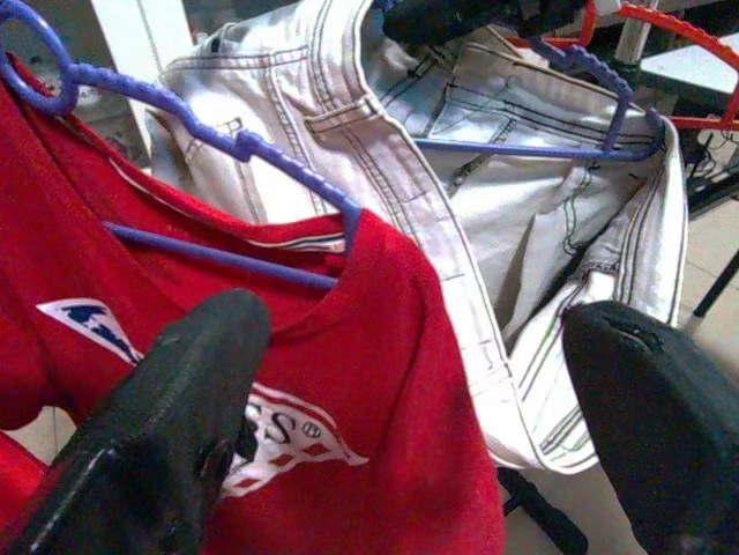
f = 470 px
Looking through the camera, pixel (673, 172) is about 0.283 meters away.
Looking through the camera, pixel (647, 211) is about 0.293 meters away.
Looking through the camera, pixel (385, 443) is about 0.260 meters away.
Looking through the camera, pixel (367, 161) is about 0.252 meters away.
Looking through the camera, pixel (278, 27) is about 0.257 meters away.
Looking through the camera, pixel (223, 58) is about 0.268 meters away.
